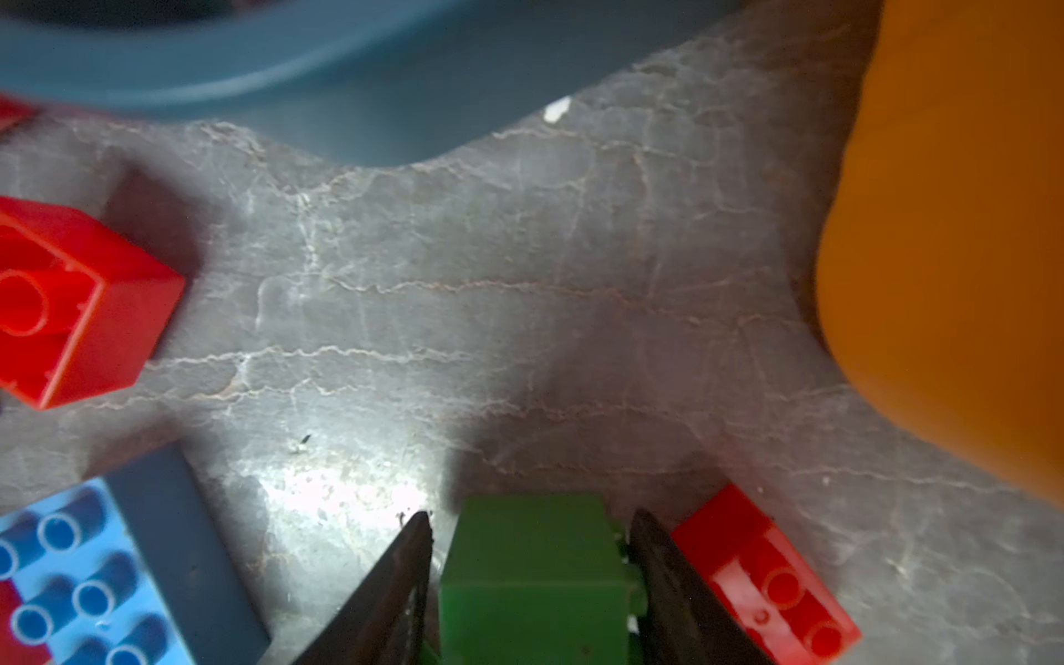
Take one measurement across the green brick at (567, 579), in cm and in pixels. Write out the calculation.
True size ~ 4.1 cm
Opposite edges: (441, 579), (639, 579)
Size in pixels = 639 - 441 = 198 px
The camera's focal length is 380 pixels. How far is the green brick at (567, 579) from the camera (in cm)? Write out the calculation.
Distance = focal length * true size / size in pixels = 380 * 4.1 / 198 = 7.9 cm
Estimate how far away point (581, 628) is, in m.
0.07
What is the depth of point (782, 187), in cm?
9.7
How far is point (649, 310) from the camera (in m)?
0.10
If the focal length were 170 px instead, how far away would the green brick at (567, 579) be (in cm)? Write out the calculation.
Distance = focal length * true size / size in pixels = 170 * 4.1 / 198 = 3.5 cm
